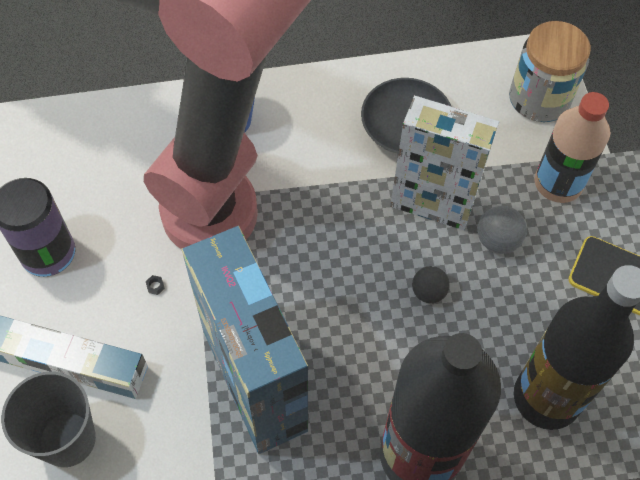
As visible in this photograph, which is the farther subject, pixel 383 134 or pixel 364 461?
pixel 383 134

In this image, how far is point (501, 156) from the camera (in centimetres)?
118.3

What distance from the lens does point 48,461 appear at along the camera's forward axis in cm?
94.7

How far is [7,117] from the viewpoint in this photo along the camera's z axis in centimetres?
120.2

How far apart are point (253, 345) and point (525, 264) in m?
0.41

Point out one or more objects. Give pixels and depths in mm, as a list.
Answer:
- box (249,338): 842 mm
- bottle (574,149): 1052 mm

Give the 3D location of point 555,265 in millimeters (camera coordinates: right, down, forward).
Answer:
(280, 30, 1113)

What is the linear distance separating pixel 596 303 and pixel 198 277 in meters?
0.36

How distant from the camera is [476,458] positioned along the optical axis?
3.299 ft

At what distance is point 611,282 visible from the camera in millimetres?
774

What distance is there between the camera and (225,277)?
870 mm

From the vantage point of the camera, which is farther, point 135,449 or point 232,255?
point 135,449

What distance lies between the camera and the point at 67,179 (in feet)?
3.81

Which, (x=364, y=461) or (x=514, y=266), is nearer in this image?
(x=364, y=461)

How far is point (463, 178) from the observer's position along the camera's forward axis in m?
1.04

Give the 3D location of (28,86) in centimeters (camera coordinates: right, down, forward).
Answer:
(-64.5, -34.0, 207.5)

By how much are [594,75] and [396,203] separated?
1.15 meters

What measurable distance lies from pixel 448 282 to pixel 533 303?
108 millimetres
